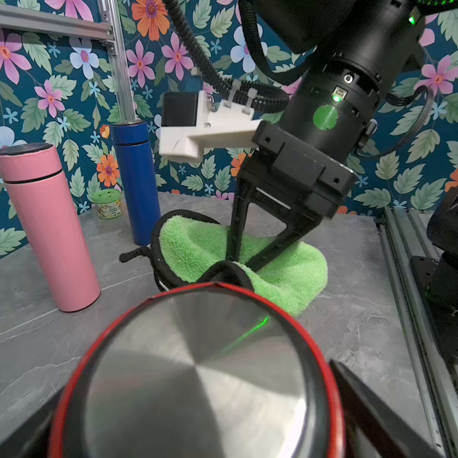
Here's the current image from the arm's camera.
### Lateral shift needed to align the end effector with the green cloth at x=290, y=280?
Right by 2.0in.

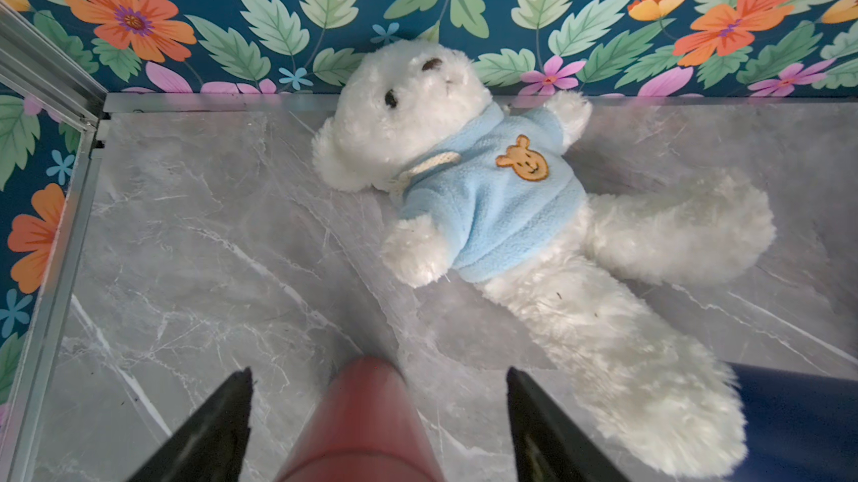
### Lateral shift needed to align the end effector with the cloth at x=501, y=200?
Right by 2.8in.

